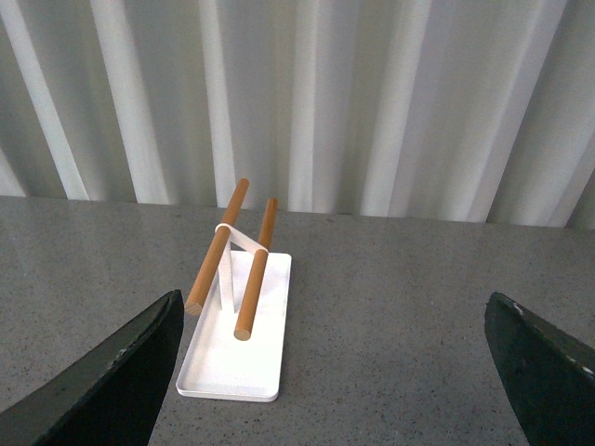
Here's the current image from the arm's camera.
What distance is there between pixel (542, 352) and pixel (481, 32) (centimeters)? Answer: 61.6
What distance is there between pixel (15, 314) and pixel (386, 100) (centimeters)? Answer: 60.6
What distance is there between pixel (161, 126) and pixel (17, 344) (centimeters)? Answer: 39.0
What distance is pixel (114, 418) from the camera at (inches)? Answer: 2.7
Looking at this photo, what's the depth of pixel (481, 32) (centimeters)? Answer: 55.4
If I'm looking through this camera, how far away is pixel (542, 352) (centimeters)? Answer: 7.9
